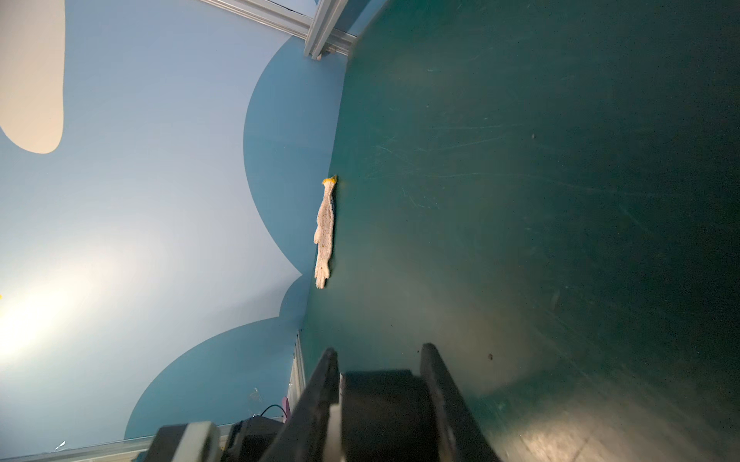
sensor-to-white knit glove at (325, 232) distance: 55.3 cm
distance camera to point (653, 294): 9.3 cm
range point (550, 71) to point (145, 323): 85.7 cm
